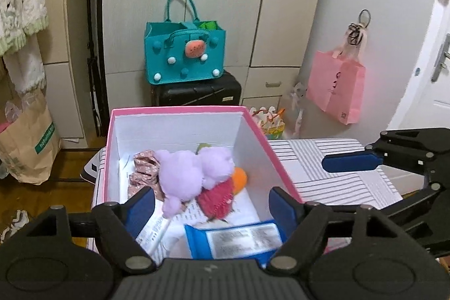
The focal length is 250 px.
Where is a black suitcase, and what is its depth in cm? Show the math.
Location: (196, 91)
Opposite edges: (150, 89), (241, 88)
Size in the image = √((241 − 150)² + (89 − 88)²) = 91 px
True size ≈ 36.7 cm
Distance = focal length × true size / size in the image = 250 × 36.7 / 91 = 100.8 cm
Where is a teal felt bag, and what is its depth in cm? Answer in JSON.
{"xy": [185, 56], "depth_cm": 86.4}
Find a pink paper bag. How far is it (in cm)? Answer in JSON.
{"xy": [336, 90], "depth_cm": 98.6}
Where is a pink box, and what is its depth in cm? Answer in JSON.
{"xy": [258, 129], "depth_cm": 34.3}
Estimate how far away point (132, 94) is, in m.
1.08
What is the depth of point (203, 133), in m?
0.39
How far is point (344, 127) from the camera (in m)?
1.04
